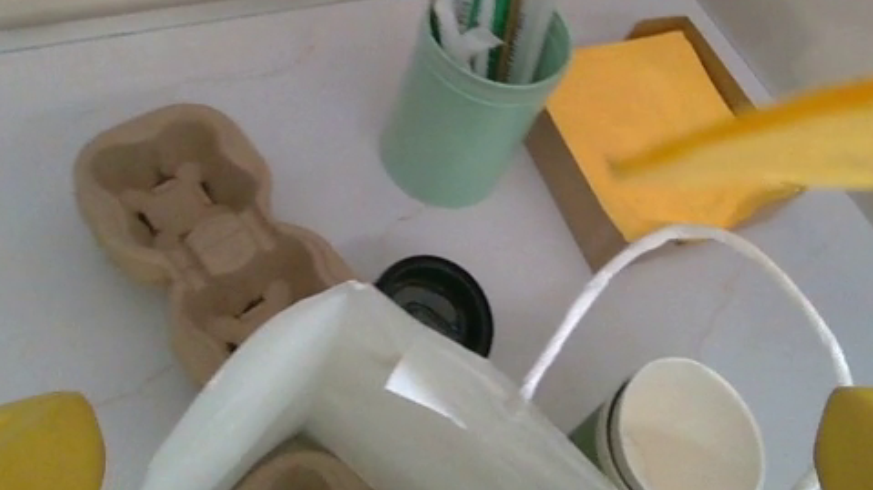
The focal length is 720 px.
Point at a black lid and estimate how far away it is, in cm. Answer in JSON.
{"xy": [431, 288], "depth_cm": 50.2}
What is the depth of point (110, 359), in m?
0.45
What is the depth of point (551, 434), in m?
0.23
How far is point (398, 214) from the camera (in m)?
0.56
